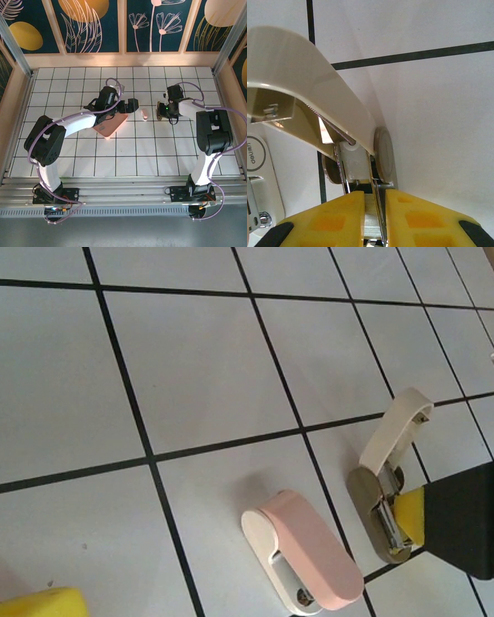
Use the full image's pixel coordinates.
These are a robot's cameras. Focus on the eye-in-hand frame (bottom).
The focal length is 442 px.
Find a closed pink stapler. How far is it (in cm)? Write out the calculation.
Pixel: (306, 559)
Edges: (271, 498), (334, 609)
Span in pixels = √((334 - 271)² + (609 - 498)²) = 128 px
Physical span ≈ 6.1 cm
Distance from the camera = focal length · physical span / span in pixels = 442 · 6.1 / 128 = 21.1 cm
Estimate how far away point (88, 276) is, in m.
0.23
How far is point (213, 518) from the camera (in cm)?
22.7
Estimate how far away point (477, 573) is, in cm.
22.0
